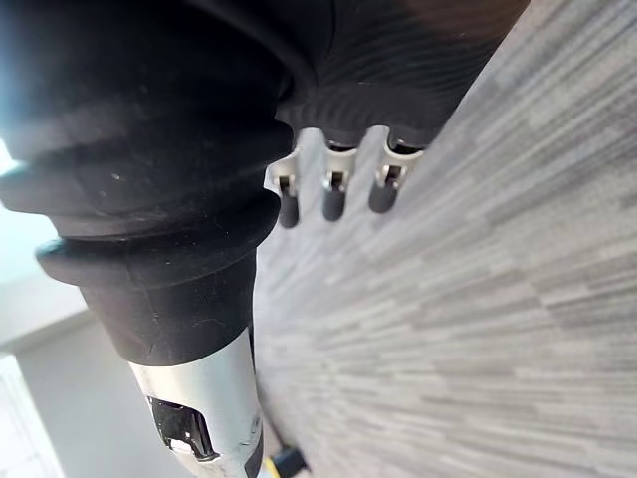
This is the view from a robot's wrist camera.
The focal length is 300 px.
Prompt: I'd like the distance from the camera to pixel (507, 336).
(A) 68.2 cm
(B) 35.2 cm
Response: (A)

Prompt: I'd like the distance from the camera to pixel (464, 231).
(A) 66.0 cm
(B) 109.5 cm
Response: (A)

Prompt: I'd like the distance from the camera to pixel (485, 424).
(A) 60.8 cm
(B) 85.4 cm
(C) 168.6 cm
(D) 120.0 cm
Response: (B)

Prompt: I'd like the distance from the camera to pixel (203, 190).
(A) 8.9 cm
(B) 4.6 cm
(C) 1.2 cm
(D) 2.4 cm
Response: (B)

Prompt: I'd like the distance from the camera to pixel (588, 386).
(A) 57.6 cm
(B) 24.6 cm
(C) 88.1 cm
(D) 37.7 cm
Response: (A)

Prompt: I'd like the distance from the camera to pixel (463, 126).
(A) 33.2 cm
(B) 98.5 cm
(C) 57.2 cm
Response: (C)

